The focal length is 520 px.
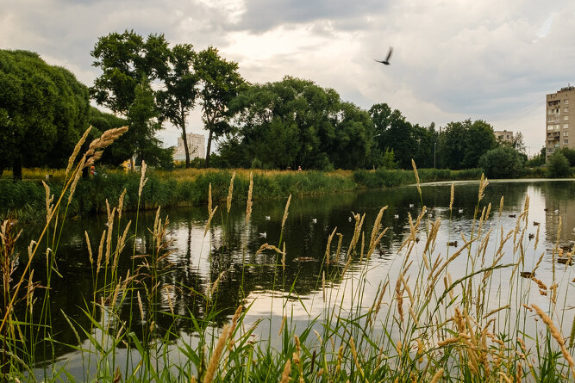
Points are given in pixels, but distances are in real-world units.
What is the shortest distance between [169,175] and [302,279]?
19.9 metres

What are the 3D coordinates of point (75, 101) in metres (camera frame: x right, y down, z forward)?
(-9.08, -3.85, 24.02)

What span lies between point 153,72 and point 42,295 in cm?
4612

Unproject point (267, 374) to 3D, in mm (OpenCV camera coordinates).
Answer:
(-98, 957, 2685)

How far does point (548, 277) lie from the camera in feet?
24.9

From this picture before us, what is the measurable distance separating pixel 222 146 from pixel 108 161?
17923 millimetres

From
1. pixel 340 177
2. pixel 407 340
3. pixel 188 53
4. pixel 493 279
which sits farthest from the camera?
pixel 188 53

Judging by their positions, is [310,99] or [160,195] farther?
[310,99]

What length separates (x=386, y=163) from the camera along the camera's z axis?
60170 millimetres

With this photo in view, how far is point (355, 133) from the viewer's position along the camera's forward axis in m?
51.7

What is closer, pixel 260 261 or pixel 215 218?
pixel 260 261

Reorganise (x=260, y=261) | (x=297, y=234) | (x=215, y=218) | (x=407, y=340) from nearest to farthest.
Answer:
(x=407, y=340) < (x=260, y=261) < (x=297, y=234) < (x=215, y=218)

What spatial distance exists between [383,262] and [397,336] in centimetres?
470

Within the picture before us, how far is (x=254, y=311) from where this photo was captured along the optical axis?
7173 millimetres

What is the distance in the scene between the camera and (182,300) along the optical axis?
25.6 ft

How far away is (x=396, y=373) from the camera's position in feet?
8.95

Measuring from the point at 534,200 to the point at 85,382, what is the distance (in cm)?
2913

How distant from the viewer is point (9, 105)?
18.8 metres

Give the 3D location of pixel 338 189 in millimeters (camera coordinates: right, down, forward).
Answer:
(4256, -83, 42602)

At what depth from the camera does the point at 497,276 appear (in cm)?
790

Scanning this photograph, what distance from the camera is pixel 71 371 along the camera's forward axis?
5.34m

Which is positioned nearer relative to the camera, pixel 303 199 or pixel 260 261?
pixel 260 261

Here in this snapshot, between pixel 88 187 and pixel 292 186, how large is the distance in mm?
14120
